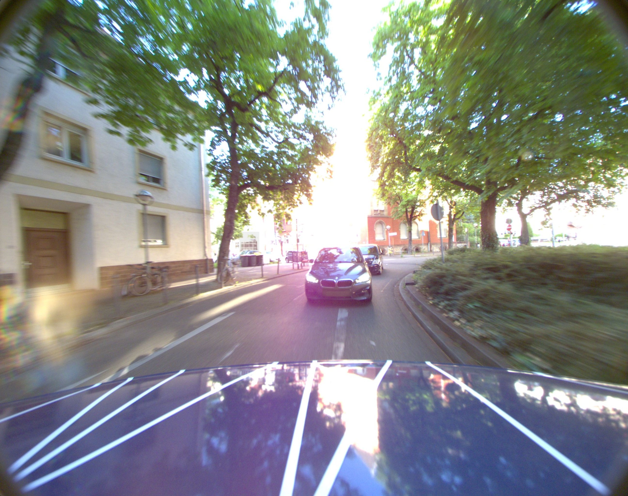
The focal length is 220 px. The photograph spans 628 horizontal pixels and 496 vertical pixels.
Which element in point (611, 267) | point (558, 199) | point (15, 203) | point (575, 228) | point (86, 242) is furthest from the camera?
point (575, 228)

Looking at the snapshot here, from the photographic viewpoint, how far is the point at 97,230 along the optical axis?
881cm

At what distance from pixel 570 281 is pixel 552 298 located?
3.63ft

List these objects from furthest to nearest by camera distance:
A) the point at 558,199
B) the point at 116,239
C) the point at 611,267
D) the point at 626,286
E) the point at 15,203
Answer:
1. the point at 558,199
2. the point at 116,239
3. the point at 15,203
4. the point at 611,267
5. the point at 626,286

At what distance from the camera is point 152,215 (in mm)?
10898

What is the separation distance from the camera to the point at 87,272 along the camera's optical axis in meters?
8.61

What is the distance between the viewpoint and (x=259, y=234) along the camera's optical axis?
46332mm

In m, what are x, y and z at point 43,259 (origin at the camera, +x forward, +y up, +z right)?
(7.86, -0.31, -9.69)

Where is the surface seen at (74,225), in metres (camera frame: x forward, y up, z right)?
(8.50, 0.95, -9.27)

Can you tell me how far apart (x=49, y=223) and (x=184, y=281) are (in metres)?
5.42

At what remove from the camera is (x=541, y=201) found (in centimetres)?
1537

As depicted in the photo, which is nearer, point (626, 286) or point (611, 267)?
point (626, 286)

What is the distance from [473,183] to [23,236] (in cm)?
1538

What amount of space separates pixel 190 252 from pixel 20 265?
240 inches

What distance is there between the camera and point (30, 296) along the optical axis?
24.7 ft

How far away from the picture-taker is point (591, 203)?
14.4 meters

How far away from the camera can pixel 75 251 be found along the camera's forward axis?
854 cm

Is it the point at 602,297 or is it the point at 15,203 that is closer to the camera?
the point at 602,297

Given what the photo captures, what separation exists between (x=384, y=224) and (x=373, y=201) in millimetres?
3519

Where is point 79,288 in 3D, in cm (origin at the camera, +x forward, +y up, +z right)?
(855, -147, -913)

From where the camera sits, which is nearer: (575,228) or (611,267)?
(611,267)

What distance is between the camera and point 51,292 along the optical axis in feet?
26.4

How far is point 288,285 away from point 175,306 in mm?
4392
